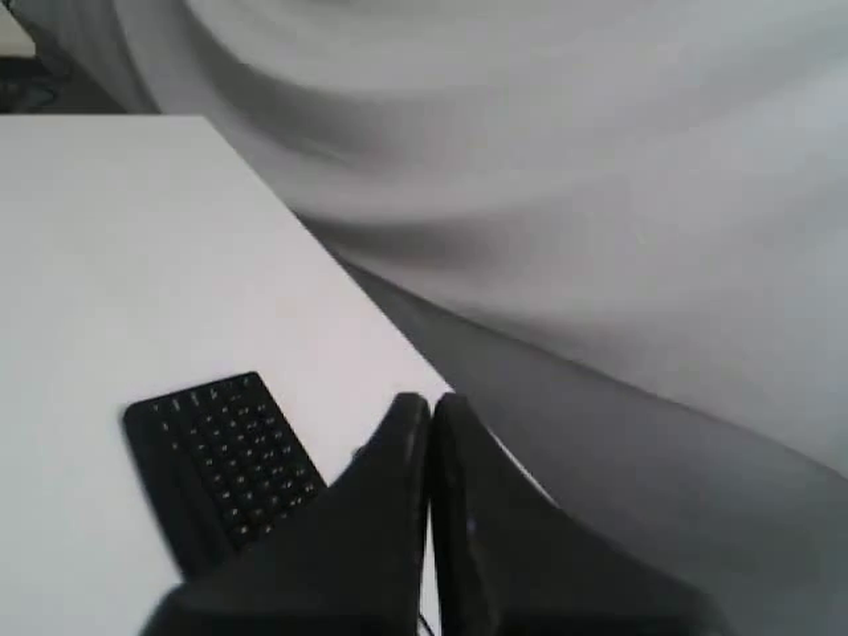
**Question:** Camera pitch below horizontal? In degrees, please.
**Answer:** ~35 deg

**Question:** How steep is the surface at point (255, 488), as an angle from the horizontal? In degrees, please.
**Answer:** ~1 deg

